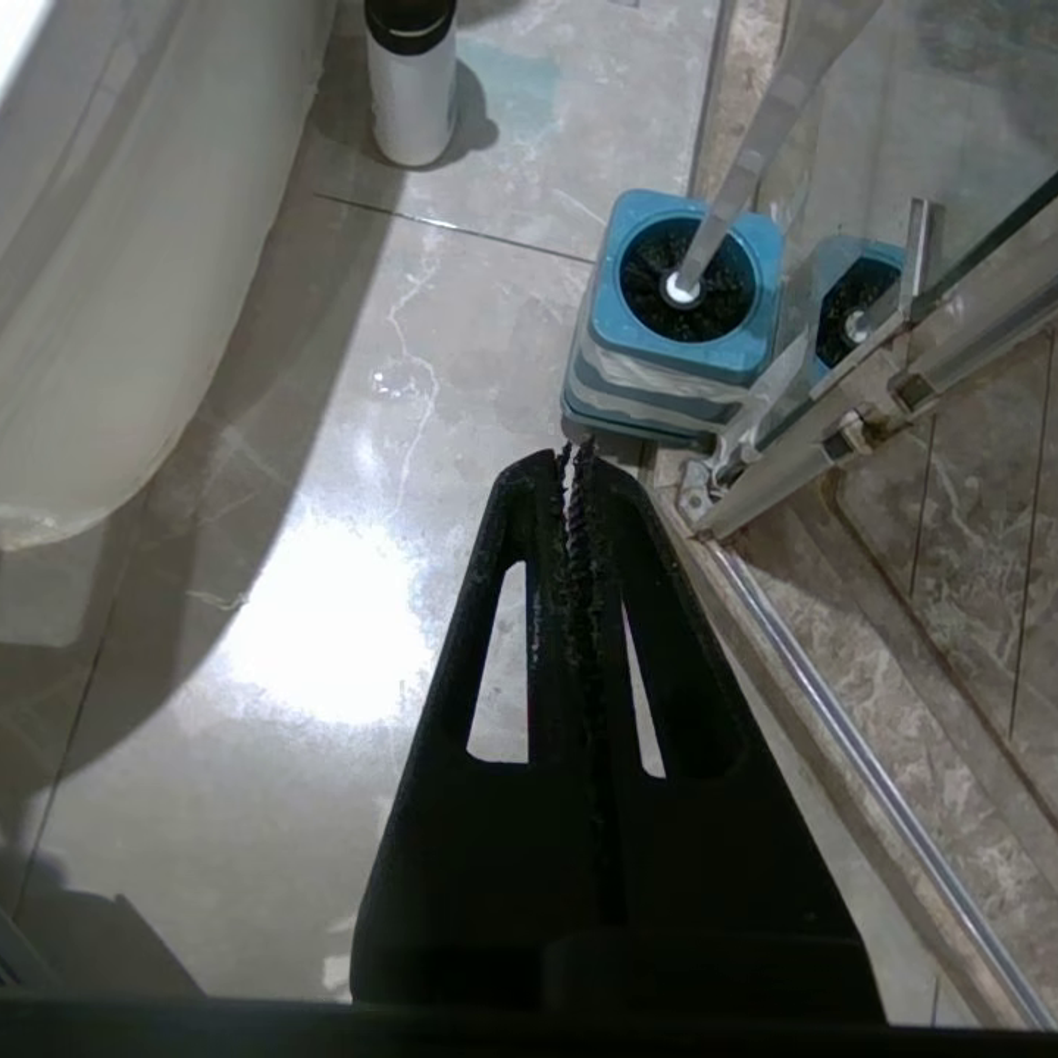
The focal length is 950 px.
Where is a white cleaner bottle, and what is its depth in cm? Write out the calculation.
Position in the image: (416, 63)
Opposite edges: (371, 83), (454, 83)
Size in pixels = 454 − 371 = 83 px
True size ≈ 5.8 cm
Distance from the camera = focal length × true size ÷ size in pixels = 950 × 5.8 ÷ 83 = 66.4 cm
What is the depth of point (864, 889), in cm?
62.5
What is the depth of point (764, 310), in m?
0.525
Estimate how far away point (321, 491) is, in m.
0.675
